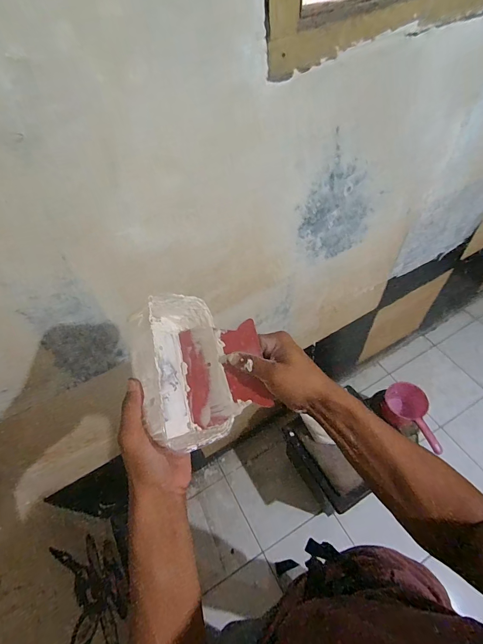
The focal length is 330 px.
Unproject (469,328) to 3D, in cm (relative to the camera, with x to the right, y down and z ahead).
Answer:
(111.8, 3.3, 163.6)

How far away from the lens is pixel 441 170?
2.583 ft

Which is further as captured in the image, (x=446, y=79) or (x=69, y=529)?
(x=69, y=529)

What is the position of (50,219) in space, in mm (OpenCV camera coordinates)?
(-238, -128, 416)

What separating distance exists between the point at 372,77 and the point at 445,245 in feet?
2.359

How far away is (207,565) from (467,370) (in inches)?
53.36

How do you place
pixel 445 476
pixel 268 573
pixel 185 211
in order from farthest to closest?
pixel 268 573
pixel 185 211
pixel 445 476

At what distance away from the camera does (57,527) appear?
0.867 meters

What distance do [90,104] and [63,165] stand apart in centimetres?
7.2

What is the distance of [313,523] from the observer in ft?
4.013

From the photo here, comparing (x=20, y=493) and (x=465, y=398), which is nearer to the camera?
(x=20, y=493)

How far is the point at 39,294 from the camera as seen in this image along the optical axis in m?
0.478

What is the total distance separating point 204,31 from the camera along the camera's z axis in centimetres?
36.7

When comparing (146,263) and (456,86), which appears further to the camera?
(456,86)

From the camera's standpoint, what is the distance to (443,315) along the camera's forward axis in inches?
63.87

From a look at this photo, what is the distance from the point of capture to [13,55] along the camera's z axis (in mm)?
309

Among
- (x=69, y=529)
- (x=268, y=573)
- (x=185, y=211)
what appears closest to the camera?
(x=185, y=211)

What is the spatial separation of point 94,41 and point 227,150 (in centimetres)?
19.0

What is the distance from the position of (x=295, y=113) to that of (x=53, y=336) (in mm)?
512

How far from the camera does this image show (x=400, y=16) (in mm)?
482

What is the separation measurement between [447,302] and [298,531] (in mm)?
1224

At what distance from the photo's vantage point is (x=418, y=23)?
50.0cm

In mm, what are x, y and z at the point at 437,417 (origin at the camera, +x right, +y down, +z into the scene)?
(826, 404, 1408)
